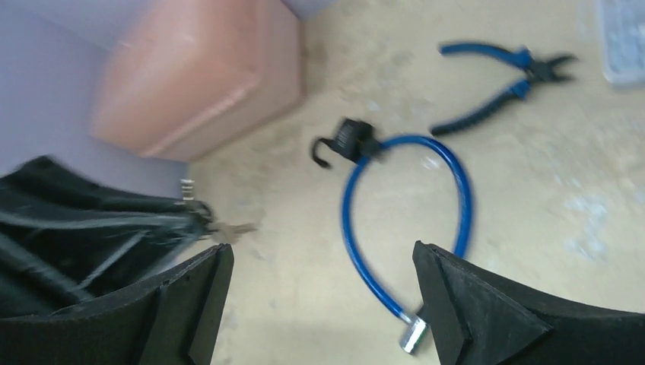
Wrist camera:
1. What is the depth gap between the gripper fingertips and the black padlock at (352, 140), along the approach direction only? Answer in centimeters.
Along the tool axis, the black padlock at (352, 140) sits beyond the tool tip by 29.4 centimetres.
2. Tell me if the black padlock at (352, 140) is further right than the fingers.
yep
